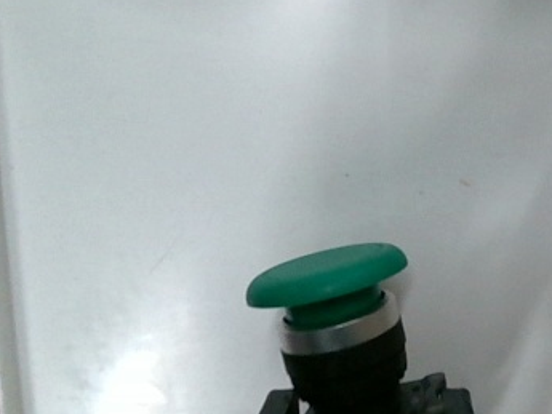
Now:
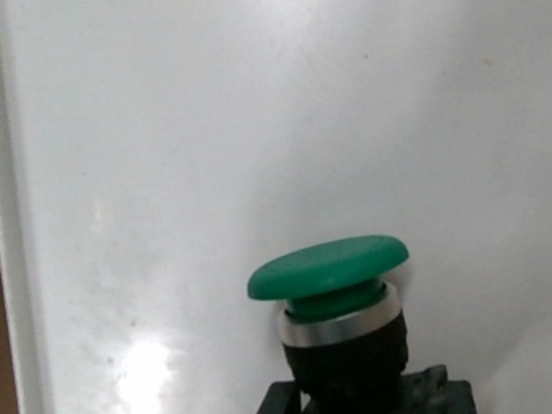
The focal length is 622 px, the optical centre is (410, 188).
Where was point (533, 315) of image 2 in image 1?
out of view
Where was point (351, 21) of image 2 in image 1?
[335, 135]
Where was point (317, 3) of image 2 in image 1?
[303, 117]
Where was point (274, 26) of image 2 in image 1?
[261, 137]
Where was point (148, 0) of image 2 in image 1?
[141, 108]
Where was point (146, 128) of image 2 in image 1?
[136, 228]
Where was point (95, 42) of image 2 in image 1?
[89, 146]
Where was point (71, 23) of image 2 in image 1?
[67, 127]
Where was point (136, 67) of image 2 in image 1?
[128, 171]
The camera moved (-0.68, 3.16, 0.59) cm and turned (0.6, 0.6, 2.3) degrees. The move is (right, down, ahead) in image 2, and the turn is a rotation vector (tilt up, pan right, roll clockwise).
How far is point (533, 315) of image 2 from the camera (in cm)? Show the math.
In image 1: out of view, so can't triangulate
Depth by eye ≈ 17.2 cm
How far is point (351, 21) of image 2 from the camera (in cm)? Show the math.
In image 1: (335, 135)
Lens distortion: small
Corrected for the turn = (335, 135) rotated by (-0.6, -0.6, -2.3) degrees = (327, 145)
Parallax in y = 145 − 21 = 124 px
Pixels from centre = 145 − 188 = -43 px
Depth = (focal length × move down − pixels from centre × move ahead) / parallax = (622 × 3.16 − (-43) × 0.59) / 124 = (1965.52 − (-25.37)) / 124 = 1990.89 / 124 = 16.1 cm
